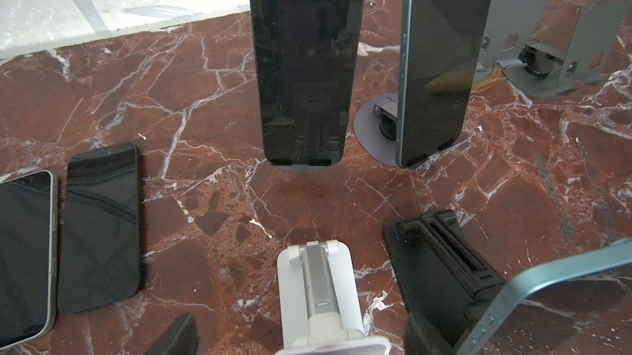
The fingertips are 15.5 centimetres off the table.
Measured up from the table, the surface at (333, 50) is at 12.1 centimetres.
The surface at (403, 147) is 5.4 centimetres above the table.
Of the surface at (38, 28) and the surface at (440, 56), the surface at (440, 56) is higher.
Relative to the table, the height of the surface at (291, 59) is 11.7 centimetres.
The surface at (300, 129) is 6.7 centimetres above the table.
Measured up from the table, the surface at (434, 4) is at 14.5 centimetres.
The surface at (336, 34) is 12.9 centimetres above the table.
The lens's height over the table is 26.2 centimetres.
